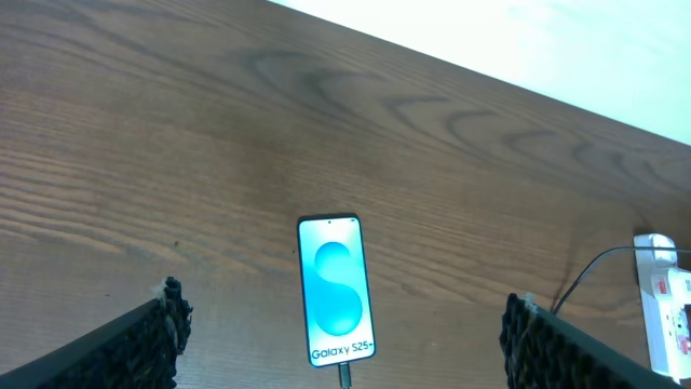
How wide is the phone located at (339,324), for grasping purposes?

0.074 m.

